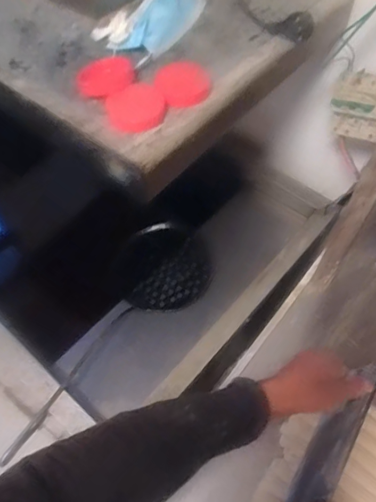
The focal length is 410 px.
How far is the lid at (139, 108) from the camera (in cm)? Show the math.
Opposite edges: (104, 107), (167, 107)
Real size ≈ 7.3 cm
Apparent size = 167 − 104 = 63 px
Distance = focal length × real size / apparent size = 410 × 7.3 / 63 = 47.5 cm
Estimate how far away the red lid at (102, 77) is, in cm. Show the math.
Opposite edges: (77, 88), (133, 65)
Real size ≈ 7.5 cm
Apparent size = √((133 − 77)² + (88 − 65)²) = 61 px
Distance = focal length × real size / apparent size = 410 × 7.5 / 61 = 50.4 cm
